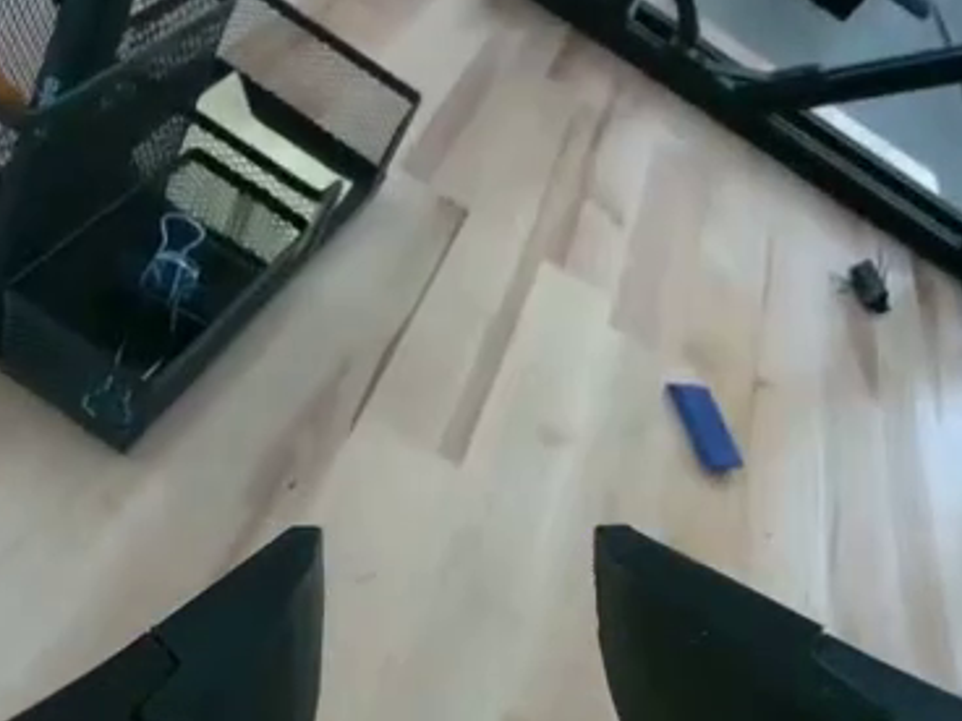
Query: For alignment with the blue block located at x=694, y=398, would you move the gripper left or right? Answer in a sentence.
Result: Relative to the end effector, the blue block located at x=694, y=398 falls on the right.
Query: How far forward is the blue block located at x=694, y=398, measured from the fingertips along where the gripper points in centimetres? Answer in a sentence.
Result: Looking down the gripper's axis, the fingertips are behind the blue block located at x=694, y=398 by 29.4 cm.
